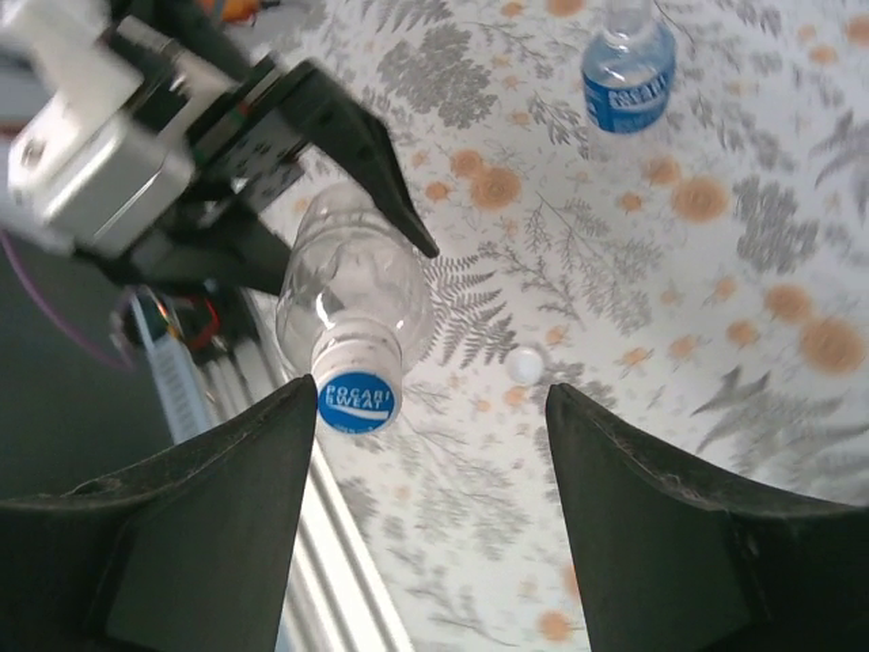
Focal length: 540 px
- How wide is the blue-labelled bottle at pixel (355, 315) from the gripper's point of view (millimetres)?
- The breadth of the blue-labelled bottle at pixel (355, 315) is about 64 mm.
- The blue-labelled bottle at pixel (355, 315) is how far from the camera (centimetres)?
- Measured from the camera, the blue-labelled bottle at pixel (355, 315) is 19.0 cm away.
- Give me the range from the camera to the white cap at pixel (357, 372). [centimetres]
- Measured from the camera, the white cap at pixel (357, 372) is 16.4 cm away.
